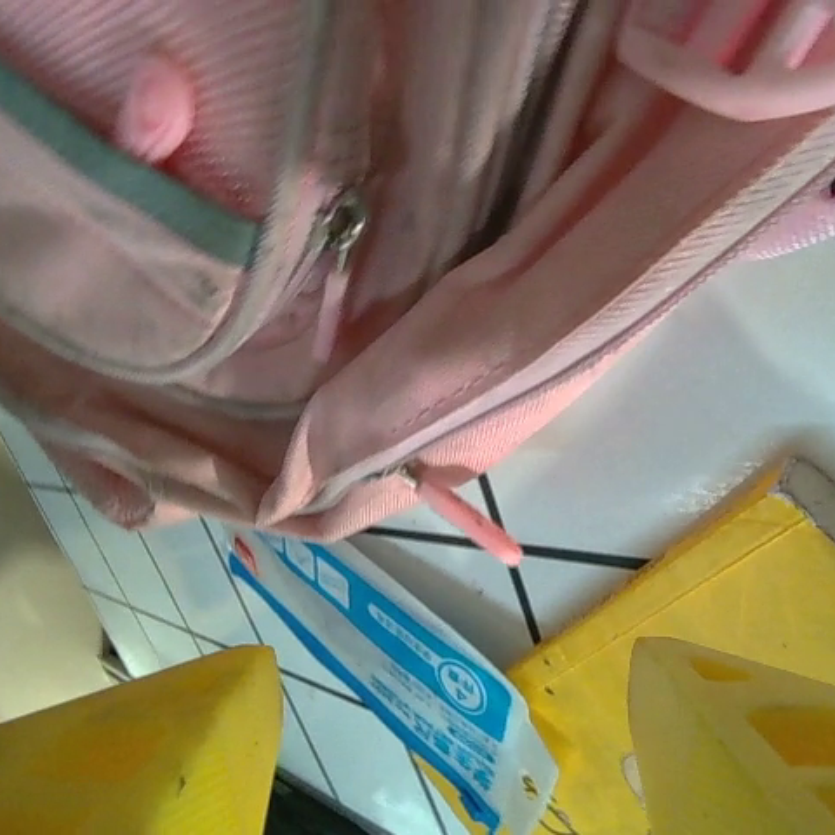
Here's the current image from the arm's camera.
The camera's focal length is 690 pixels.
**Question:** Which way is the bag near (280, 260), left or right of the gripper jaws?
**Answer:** left

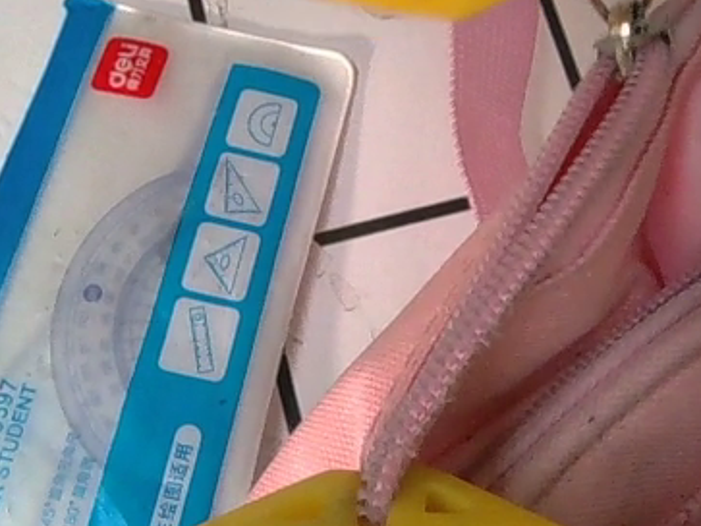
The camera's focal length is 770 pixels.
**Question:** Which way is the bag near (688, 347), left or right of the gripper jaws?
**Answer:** right

